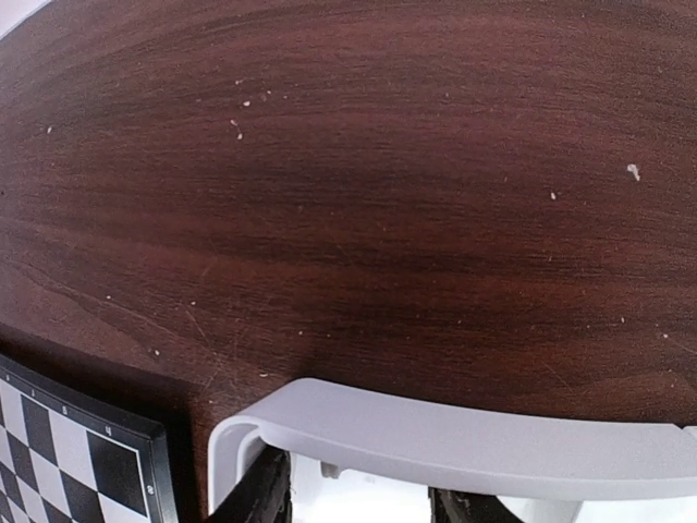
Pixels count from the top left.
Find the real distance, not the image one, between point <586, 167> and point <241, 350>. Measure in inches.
5.0 inches

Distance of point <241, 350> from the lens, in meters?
0.118 meters

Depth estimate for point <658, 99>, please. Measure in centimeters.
9.2 centimeters

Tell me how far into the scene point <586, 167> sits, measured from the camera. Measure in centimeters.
9.8 centimeters

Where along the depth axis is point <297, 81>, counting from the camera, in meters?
0.121 meters

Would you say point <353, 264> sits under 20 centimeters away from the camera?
Yes

